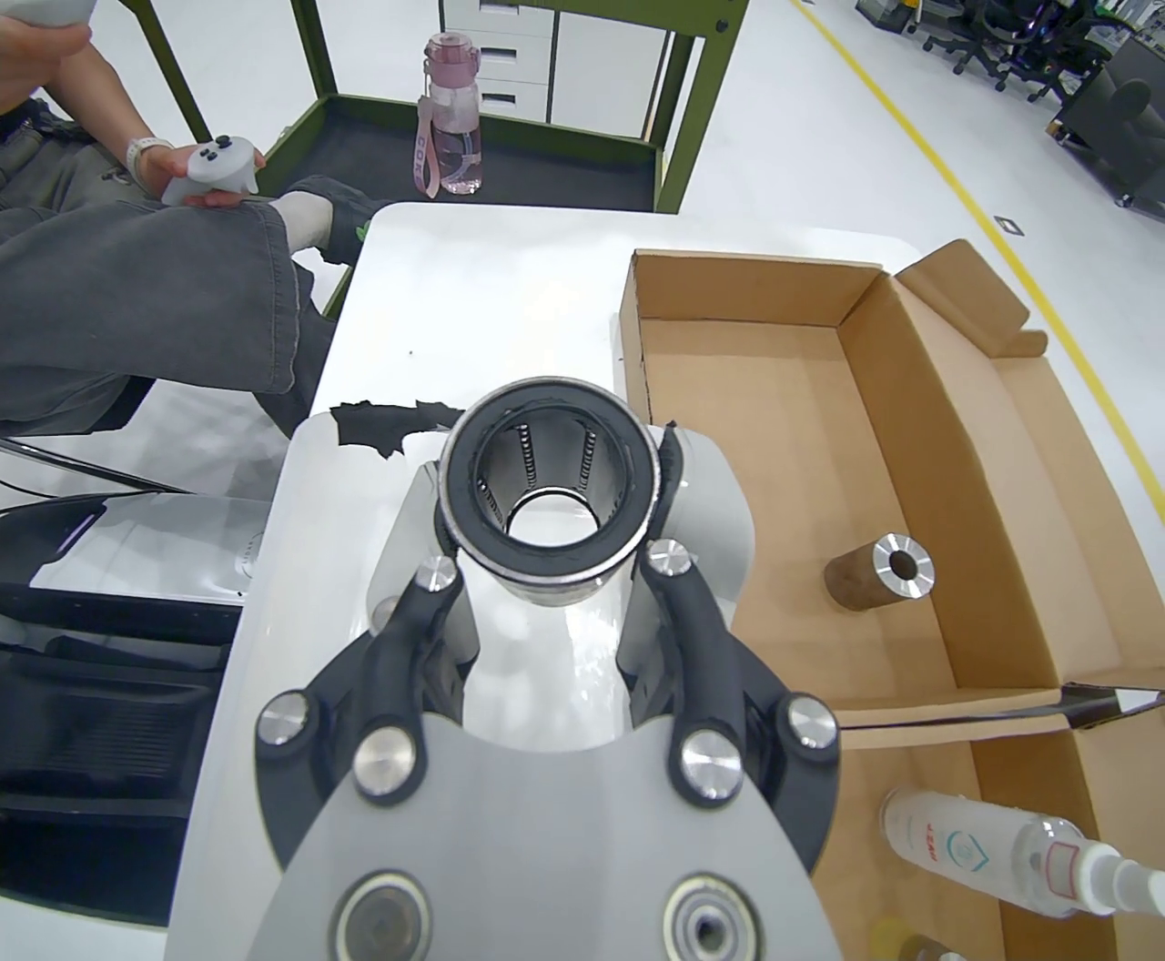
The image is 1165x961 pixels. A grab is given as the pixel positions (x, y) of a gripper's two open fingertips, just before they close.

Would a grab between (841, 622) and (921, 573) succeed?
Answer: Yes

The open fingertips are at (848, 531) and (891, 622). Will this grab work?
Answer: Yes

